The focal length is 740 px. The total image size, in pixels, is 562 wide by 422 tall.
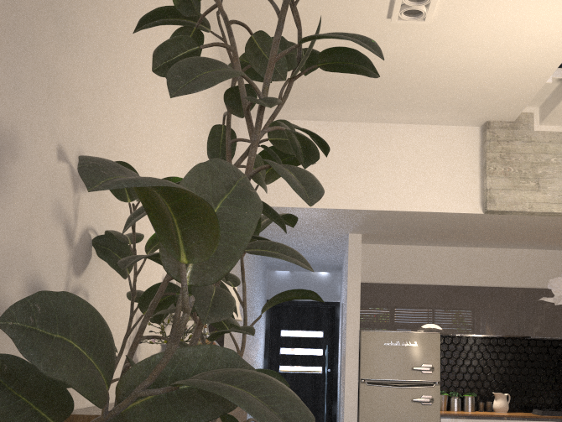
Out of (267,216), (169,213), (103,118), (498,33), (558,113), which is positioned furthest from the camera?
(558,113)

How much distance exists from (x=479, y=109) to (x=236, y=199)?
5.59 m

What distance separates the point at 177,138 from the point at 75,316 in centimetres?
315

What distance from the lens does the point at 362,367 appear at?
7.53 meters

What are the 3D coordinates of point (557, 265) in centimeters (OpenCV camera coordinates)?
(318, 63, 834)

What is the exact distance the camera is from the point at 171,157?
3.90 metres

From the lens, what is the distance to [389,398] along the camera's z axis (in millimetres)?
7435

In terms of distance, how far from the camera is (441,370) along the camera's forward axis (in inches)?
321

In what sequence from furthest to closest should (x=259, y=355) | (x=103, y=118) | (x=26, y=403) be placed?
(x=259, y=355) → (x=103, y=118) → (x=26, y=403)

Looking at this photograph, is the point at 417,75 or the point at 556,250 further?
the point at 556,250

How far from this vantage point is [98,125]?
2.64 meters

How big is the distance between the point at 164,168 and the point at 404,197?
3.38 metres

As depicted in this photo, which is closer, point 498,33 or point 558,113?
point 498,33

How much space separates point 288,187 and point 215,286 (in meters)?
5.37

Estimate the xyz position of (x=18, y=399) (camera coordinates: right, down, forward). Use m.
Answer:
(-0.39, 0.28, 1.13)

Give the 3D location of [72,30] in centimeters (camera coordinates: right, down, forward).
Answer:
(-64, -55, 235)

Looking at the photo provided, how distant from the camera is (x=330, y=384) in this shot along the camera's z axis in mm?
10987

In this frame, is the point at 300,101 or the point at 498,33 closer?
the point at 498,33

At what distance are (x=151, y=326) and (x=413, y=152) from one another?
3.85m

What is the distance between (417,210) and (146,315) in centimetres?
511

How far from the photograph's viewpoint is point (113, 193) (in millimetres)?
2499

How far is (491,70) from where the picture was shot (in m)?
5.50

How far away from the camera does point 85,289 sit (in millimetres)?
2550
